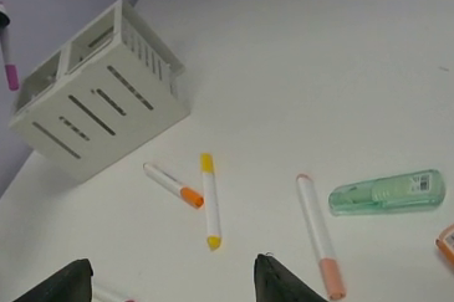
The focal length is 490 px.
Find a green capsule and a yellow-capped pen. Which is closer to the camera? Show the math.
Green capsule: pixel (387, 194), depth ≈ 36.1 cm
Yellow-capped pen: pixel (210, 200), depth ≈ 48.6 cm
Comparison: 36.1 < 48.6
Closer: green capsule
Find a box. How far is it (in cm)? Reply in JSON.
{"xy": [101, 95], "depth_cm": 57.8}
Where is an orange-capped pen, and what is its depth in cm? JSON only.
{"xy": [173, 184], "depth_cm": 53.6}
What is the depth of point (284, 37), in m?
0.566
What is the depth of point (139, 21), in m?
0.620
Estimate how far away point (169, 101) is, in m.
0.589
